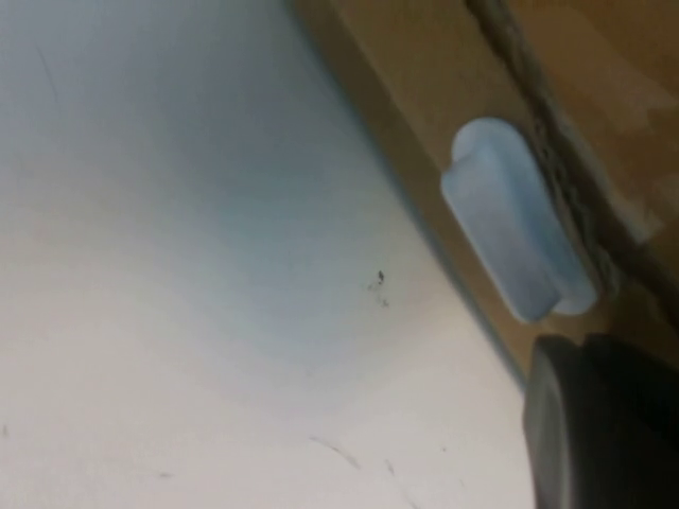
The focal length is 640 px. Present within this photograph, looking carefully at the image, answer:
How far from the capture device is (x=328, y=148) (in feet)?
1.000

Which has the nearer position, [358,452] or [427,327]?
[358,452]

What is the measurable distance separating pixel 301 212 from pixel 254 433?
3.90 inches

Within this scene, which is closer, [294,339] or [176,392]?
[176,392]

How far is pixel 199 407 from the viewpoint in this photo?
227 millimetres

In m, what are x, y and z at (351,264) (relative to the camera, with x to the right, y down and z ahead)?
(0.010, -0.002, 0.289)

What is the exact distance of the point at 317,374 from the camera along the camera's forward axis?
259mm

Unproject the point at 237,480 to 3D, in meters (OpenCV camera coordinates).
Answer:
(-0.033, 0.075, 0.226)

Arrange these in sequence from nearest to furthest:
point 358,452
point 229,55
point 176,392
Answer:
point 176,392, point 358,452, point 229,55

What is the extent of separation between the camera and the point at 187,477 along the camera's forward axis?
0.711ft

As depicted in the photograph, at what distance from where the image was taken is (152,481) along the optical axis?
0.689 ft

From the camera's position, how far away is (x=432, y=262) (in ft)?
1.044

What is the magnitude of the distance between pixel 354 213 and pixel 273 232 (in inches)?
1.88

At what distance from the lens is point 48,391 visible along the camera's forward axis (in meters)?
0.202

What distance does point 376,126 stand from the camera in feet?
1.026

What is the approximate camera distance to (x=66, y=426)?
20.1 centimetres

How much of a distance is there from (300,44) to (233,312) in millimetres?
148

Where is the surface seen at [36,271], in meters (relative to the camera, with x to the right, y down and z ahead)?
(-0.096, 0.001, 0.212)

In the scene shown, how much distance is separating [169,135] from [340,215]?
0.274 ft

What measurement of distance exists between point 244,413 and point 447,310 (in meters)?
0.122

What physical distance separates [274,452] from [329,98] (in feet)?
0.567

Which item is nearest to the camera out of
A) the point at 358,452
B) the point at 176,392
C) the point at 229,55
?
the point at 176,392

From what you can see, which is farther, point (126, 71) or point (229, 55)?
point (229, 55)
